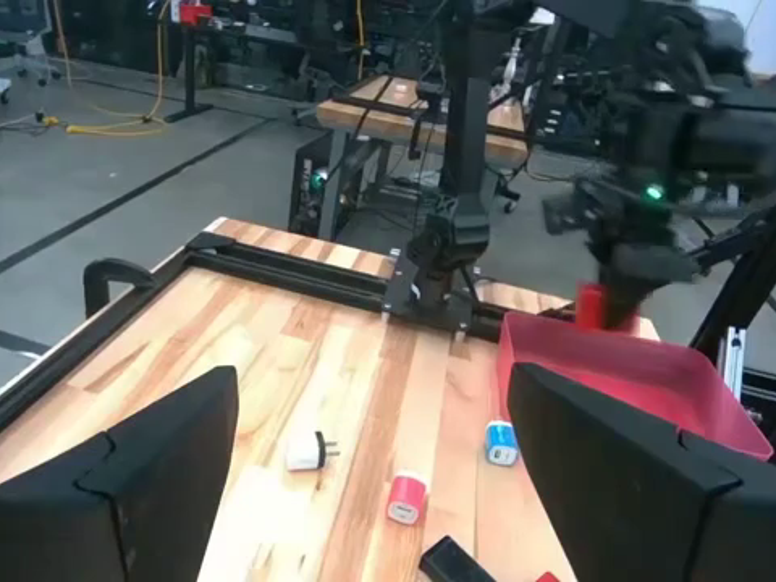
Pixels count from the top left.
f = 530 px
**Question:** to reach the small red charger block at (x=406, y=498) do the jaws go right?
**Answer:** yes

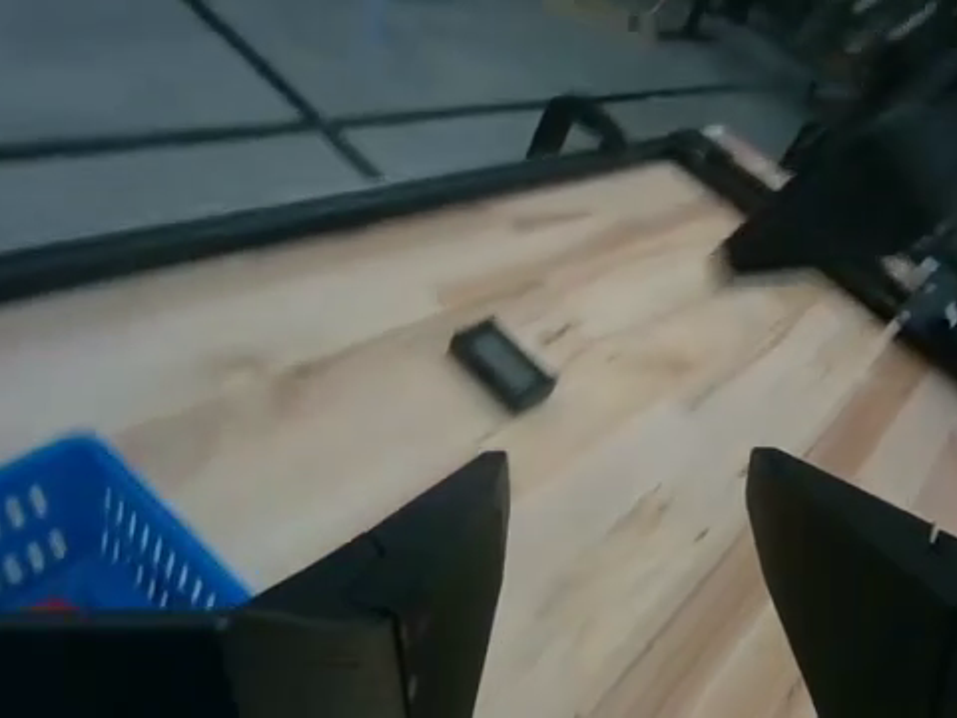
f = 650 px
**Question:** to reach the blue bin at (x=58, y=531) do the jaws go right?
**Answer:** no

